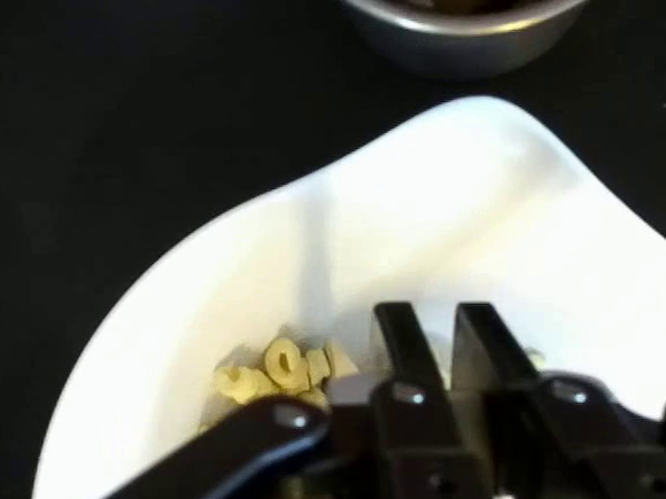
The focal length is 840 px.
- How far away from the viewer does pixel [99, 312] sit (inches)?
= 18.4
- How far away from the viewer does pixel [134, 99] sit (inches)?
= 18.2
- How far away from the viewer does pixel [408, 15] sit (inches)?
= 11.4
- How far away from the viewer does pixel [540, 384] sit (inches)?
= 5.2
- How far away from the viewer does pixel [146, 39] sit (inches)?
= 18.1
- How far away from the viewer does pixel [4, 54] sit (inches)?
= 18.5
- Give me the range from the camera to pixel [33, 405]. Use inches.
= 18.7
